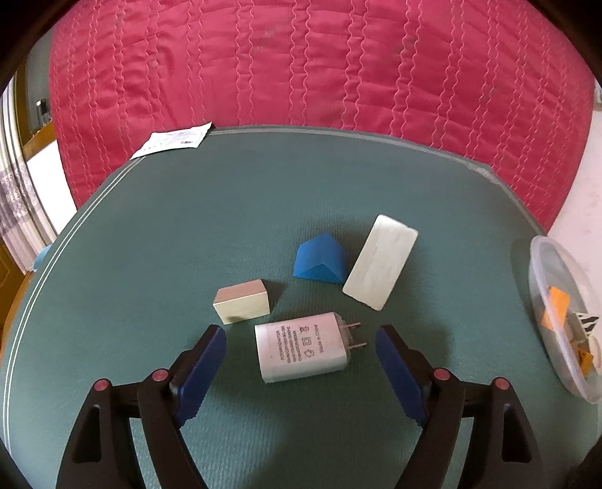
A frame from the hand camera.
In camera coordinates, point (284,195) has a depth of 22.8 cm.
From the viewpoint of this photo, point (336,350) is 10.7 cm away.
The picture puts point (189,214) at a depth of 20.5 cm.
As for point (149,218) and point (320,360), the farther away is point (149,218).
Point (274,410) appears at a camera distance of 10.5 cm.
Point (275,278) lies at roughly 16.1 cm from the camera.
A string stretched from point (274,410) to point (275,278) would measure 8.8 cm.
